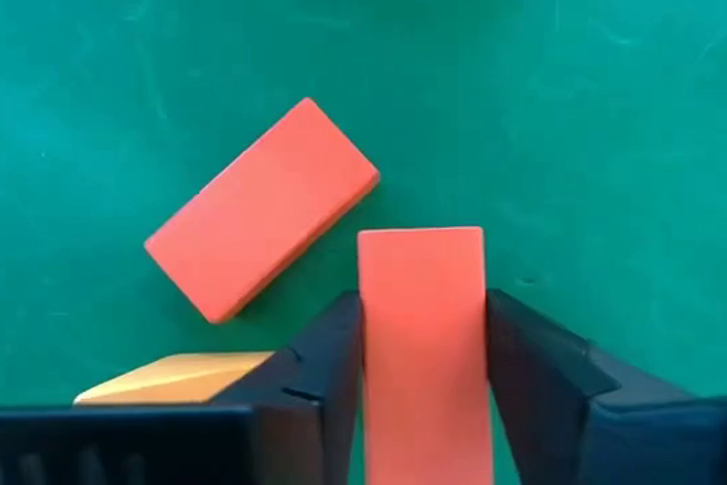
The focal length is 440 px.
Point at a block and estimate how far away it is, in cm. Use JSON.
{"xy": [302, 175], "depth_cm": 11.2}
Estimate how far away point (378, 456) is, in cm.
9.4
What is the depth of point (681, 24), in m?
0.13
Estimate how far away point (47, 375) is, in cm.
13.1
